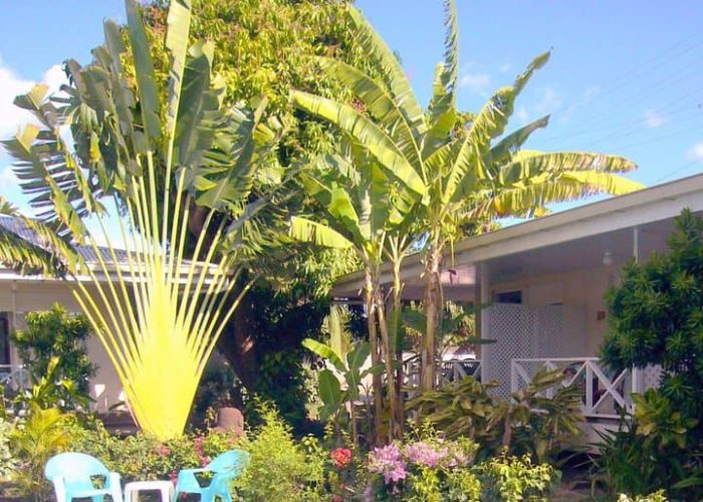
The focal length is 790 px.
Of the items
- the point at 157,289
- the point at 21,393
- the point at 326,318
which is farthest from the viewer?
the point at 326,318

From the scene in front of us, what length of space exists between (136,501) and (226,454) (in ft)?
4.17

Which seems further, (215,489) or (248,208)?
(248,208)

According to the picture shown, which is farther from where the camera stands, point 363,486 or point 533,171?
point 533,171

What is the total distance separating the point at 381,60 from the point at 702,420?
5.99 metres

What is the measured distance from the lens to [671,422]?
697 cm

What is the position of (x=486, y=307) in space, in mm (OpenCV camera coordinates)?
(2066, 868, 12008)

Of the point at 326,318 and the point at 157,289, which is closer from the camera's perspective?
the point at 157,289

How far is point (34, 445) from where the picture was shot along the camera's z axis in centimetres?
987

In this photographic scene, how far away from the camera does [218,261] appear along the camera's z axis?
14.4 m

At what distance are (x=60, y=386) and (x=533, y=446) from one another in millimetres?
8044

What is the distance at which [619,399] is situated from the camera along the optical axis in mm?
9266

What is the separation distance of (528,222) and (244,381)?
8.21 meters

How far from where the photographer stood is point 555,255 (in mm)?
11578

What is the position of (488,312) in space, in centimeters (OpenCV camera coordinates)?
(240, 108, 1377)

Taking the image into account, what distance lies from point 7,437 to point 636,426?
26.0 ft

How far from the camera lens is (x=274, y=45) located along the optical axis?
13.7 m

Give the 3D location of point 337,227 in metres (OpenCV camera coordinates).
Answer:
(-0.22, -0.38, 12.63)

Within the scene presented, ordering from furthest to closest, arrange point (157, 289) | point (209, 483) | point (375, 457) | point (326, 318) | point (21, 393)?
1. point (326, 318)
2. point (21, 393)
3. point (157, 289)
4. point (209, 483)
5. point (375, 457)

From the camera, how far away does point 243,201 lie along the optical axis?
1199 cm

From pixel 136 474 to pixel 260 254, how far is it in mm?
3972

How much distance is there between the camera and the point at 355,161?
415 inches

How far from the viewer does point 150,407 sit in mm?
10453
